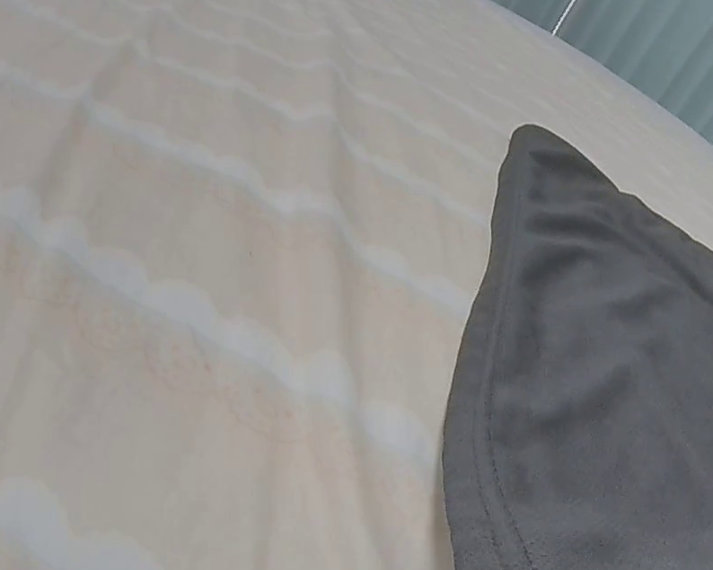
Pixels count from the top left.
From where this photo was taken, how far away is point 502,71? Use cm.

54.4 centimeters

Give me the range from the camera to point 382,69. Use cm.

39.4 centimeters

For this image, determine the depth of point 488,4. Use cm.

107.3 centimeters

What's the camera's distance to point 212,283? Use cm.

17.1 centimeters

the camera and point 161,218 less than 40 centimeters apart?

yes

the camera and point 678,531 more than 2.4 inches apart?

yes

